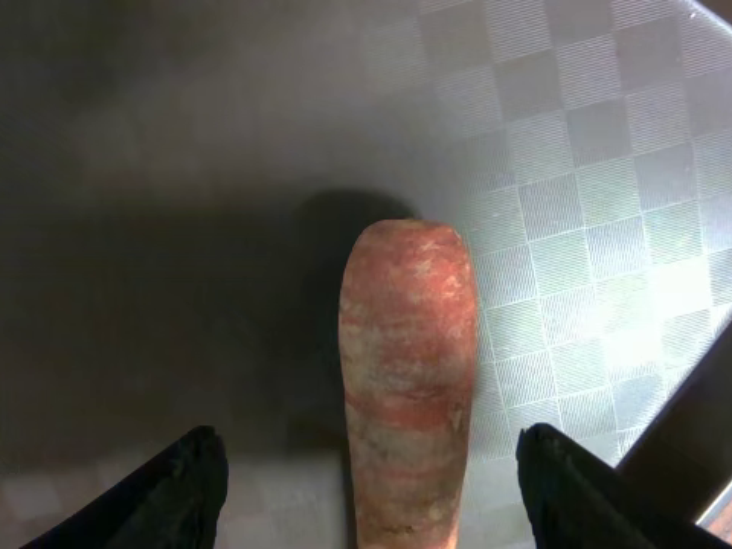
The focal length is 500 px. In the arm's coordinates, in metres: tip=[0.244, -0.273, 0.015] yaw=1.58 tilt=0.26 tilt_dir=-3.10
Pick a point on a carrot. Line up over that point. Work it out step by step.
Carrot: pixel (407, 366)
Going straight down, the gripper lands at: (363, 450)
Error right in the picture ≈ 0.007 m
Error up in the picture ≈ 0.020 m
Picture right, in the arm's axes = (cos(yaw), sin(yaw)) = (cos(1.58), sin(1.58)) = (-0.009, 1.000)
Picture up, in the arm's axes = (-sin(yaw), cos(yaw)) = (-1.000, -0.009)
Move = error right × picture right + error up × picture up = 0.007 × (-0.009, 1.000) + 0.020 × (-1.000, -0.009) = (-0.020, 0.007) m
Goal = tip + move = (0.244, -0.273) + (-0.020, 0.007) = (0.224, -0.266) m
Distance to move = √((-0.020)² + 0.007²) = 0.021 m
Lined up already (within 0.02 m)? 0.021 ≥ 0.02, so no
